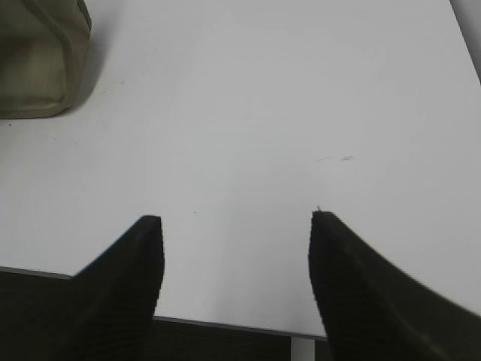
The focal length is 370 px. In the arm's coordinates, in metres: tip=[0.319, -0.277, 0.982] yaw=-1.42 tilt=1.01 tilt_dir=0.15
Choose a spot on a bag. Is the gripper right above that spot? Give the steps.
Bag: at (43, 33)
Going straight down, the gripper lands at: (233, 340)
Gap right in the image ~ -0.182 m
Gap up in the image ~ 0.264 m
Image right, in the arm's axes = (cos(yaw), sin(yaw)) = (cos(-1.42), sin(-1.42)) = (0.150, -0.989)
Image up, in the arm's axes = (-sin(yaw), cos(yaw)) = (0.989, 0.150)
Move = gap right * image right + gap up * image up = -0.182 * (0.150, -0.989) + 0.264 * (0.989, 0.150) = (0.234, 0.220) m
Goal = tip + move = (0.319, -0.277) + (0.234, 0.220) = (0.553, -0.057) m
Distance to move = sqrt(0.234**2 + 0.220**2) = 0.321 m
Lined up (within 0.02 m)? 0.321 >= 0.02, so no
